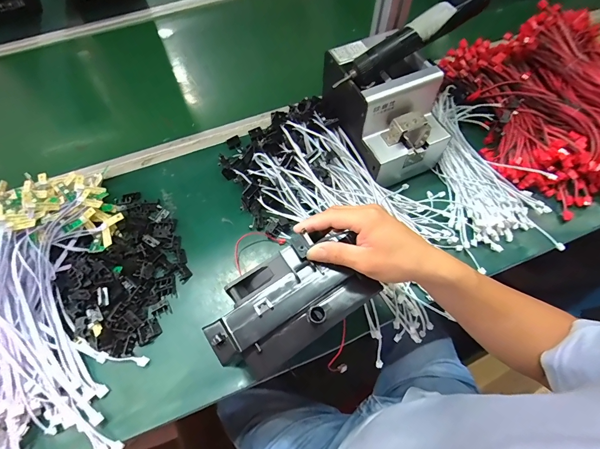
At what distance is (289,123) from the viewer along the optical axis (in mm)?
527

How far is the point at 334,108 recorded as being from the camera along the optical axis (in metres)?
0.513

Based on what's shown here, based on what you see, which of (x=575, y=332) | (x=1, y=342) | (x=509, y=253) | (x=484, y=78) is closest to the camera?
(x=575, y=332)

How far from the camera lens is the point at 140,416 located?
392 millimetres

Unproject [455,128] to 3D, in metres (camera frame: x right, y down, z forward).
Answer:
(0.267, -0.165, 0.551)

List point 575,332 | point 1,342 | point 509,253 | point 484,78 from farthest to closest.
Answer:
point 484,78 > point 509,253 > point 1,342 > point 575,332

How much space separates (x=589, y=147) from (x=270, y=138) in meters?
0.488

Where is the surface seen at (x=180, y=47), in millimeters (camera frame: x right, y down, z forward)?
(-558, -829, 1498)

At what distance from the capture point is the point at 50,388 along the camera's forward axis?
378 mm

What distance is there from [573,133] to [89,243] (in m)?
0.751

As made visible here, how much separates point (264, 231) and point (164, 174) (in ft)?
0.694

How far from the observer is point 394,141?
1.547 ft

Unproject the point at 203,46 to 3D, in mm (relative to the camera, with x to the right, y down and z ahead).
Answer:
(-439, -813, 1460)

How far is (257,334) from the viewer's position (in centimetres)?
30.3

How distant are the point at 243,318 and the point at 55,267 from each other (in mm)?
332

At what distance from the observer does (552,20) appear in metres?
0.535

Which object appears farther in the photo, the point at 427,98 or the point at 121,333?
the point at 427,98

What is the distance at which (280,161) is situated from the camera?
1.642 feet

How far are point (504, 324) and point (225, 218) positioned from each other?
1.290 feet

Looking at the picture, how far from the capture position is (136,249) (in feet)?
1.525

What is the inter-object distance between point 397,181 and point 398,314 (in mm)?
218

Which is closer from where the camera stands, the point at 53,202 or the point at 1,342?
the point at 1,342
